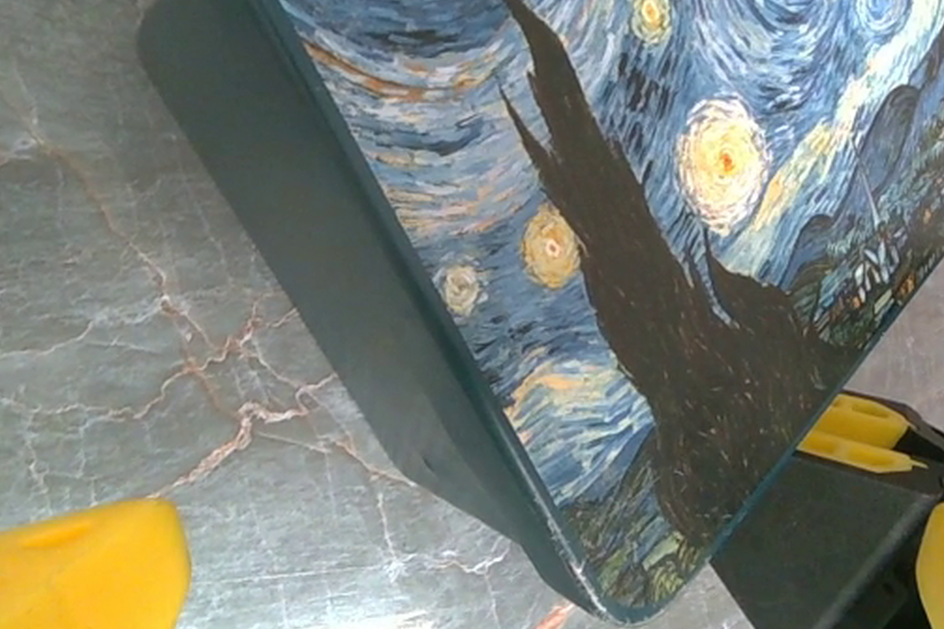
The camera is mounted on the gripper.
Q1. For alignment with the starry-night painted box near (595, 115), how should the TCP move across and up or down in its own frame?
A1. 0.6 cm right and 4.4 cm up

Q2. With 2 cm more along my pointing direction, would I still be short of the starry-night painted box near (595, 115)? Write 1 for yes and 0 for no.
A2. 1

